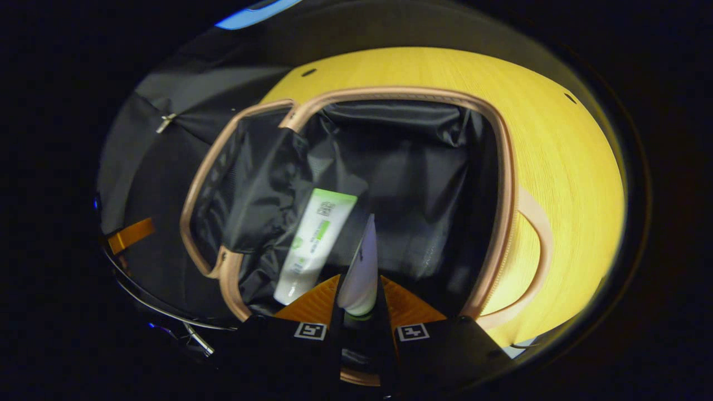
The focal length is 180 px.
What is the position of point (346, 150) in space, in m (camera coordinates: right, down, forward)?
(-0.015, -0.082, 0.224)

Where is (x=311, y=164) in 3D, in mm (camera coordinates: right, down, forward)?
(-59, -59, 217)

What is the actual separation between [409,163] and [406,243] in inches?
3.93

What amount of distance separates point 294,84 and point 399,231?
521 mm

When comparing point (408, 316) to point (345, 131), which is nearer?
point (408, 316)

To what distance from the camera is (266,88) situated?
452 millimetres

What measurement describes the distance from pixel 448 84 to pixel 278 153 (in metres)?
0.31

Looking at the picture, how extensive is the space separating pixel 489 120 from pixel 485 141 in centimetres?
2.5

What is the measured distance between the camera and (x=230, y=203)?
217 millimetres

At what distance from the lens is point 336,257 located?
18.4 cm

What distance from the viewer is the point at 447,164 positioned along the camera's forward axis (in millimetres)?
170

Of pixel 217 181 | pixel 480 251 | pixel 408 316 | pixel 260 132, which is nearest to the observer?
pixel 408 316

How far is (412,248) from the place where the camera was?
161 millimetres

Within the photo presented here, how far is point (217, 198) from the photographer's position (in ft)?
0.76

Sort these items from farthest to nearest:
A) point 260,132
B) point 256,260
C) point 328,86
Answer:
point 328,86
point 260,132
point 256,260

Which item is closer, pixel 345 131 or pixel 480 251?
pixel 480 251

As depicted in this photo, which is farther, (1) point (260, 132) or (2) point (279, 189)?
(1) point (260, 132)

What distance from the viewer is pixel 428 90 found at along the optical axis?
0.436 feet

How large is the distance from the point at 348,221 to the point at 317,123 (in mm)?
151

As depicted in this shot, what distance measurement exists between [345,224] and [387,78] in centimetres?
32.1

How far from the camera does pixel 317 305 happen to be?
0.294 feet

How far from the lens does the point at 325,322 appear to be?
0.07 metres

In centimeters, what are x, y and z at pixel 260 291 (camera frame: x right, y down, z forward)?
(-11.9, 11.9, 17.0)
